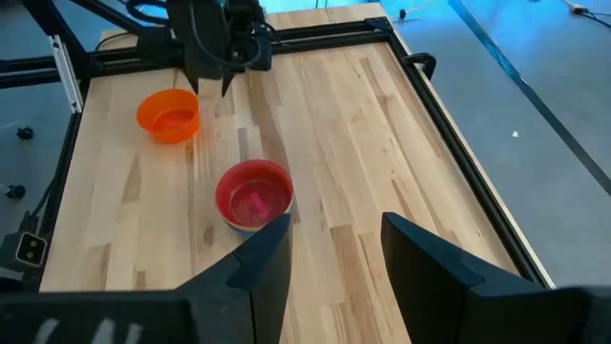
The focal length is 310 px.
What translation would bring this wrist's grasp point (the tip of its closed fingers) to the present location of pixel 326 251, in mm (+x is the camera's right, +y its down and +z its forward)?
(15, 110, 396)

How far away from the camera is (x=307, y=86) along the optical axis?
72.1cm

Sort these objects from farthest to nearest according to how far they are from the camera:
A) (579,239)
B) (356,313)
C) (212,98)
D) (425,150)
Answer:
(579,239) → (212,98) → (425,150) → (356,313)

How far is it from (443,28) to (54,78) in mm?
2625

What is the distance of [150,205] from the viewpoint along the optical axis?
54.2 centimetres

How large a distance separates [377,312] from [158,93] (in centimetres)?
58.6

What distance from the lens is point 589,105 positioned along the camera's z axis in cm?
202.9

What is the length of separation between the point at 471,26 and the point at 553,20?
730 millimetres

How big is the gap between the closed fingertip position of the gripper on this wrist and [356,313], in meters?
0.40

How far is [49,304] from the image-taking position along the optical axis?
3.5cm

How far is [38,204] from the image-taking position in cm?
51.8

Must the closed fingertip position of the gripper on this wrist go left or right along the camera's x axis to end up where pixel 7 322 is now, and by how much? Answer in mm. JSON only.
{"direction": "left", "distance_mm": 46}

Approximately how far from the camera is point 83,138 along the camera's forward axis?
0.62m

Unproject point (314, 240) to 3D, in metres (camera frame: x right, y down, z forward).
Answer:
(0.006, 0.112, 0.515)

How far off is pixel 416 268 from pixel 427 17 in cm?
297.4

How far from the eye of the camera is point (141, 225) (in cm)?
52.1

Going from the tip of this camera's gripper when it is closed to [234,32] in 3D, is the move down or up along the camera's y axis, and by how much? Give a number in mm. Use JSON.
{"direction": "up", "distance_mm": 198}

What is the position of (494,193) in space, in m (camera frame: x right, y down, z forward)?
(0.333, 0.038, 0.561)

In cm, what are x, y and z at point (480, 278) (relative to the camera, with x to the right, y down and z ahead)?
(3.4, 2.1, 6.1)

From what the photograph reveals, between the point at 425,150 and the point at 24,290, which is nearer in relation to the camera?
the point at 24,290

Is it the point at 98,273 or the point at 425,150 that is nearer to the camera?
the point at 98,273

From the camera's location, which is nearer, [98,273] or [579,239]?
[98,273]

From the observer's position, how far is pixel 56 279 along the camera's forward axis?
469mm

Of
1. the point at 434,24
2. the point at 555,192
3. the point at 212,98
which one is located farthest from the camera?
the point at 434,24

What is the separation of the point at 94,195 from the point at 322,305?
0.44 metres

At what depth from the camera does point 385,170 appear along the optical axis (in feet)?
1.95

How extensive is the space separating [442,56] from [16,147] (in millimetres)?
2729
